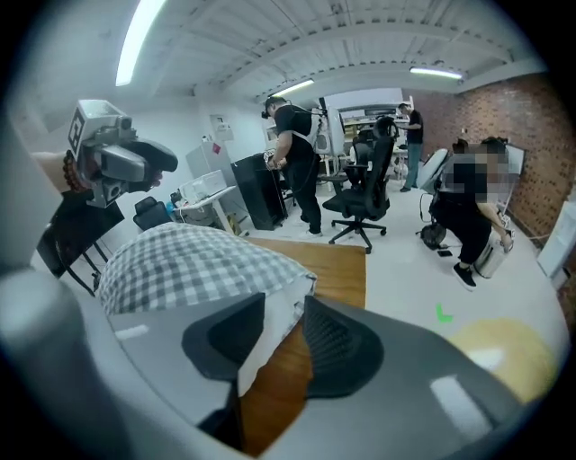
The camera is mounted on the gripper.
The image puts the spot at (389, 119) at a depth of 0.67 meters.
The camera sees the spot at (175, 206) at a depth of 1.48 meters.
Between the spot at (256, 146) and the spot at (389, 119), the distance is 2.97 meters.
